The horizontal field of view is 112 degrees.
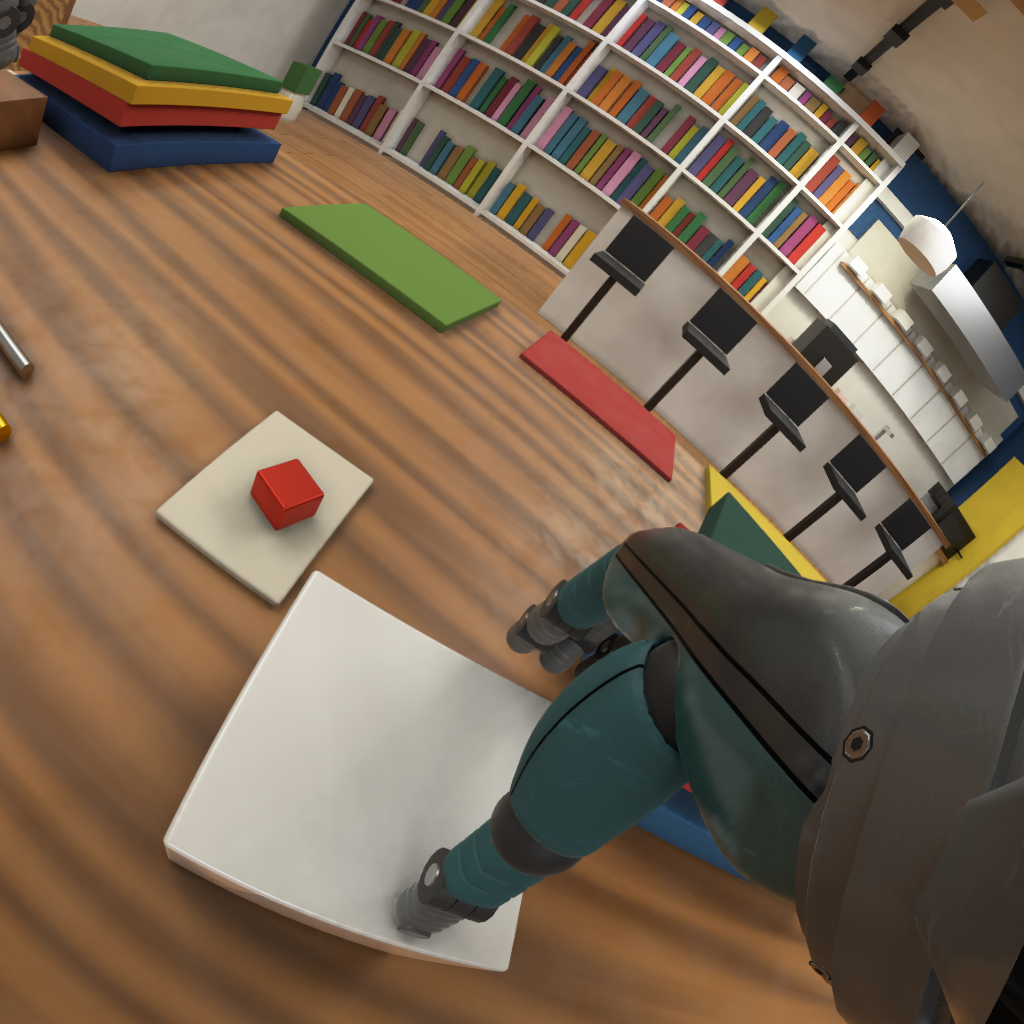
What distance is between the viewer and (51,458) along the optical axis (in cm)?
22.1

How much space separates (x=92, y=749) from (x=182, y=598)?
94 millimetres

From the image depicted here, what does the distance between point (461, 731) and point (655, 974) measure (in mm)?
242

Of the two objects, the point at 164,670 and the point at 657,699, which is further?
the point at 164,670

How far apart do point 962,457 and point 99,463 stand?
650.6cm

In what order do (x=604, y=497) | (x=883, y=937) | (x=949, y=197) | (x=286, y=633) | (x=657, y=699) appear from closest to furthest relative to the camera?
1. (x=883, y=937)
2. (x=657, y=699)
3. (x=286, y=633)
4. (x=604, y=497)
5. (x=949, y=197)

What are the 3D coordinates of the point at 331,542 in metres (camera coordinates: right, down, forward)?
(-0.113, 0.019, 0.315)

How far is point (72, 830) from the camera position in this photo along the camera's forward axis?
0.13 meters

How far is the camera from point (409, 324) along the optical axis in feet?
1.81

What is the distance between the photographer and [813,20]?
2.44 m

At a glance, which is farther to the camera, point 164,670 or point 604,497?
point 604,497

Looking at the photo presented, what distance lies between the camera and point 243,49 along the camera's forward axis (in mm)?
3439

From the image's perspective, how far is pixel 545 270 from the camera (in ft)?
14.48

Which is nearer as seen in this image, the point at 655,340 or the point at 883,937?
the point at 883,937

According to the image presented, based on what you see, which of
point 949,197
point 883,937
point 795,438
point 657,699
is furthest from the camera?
point 949,197

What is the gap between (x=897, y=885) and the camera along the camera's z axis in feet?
0.09

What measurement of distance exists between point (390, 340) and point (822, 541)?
4016mm

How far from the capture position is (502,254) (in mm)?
3986

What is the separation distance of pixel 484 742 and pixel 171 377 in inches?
12.75

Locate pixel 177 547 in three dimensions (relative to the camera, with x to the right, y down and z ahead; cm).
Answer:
(-18.4, 2.0, 24.8)

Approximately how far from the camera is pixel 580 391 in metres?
0.68

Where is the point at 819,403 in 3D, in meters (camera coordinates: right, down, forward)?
(1.884, -0.665, 2.790)

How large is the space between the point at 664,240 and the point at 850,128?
2675 mm
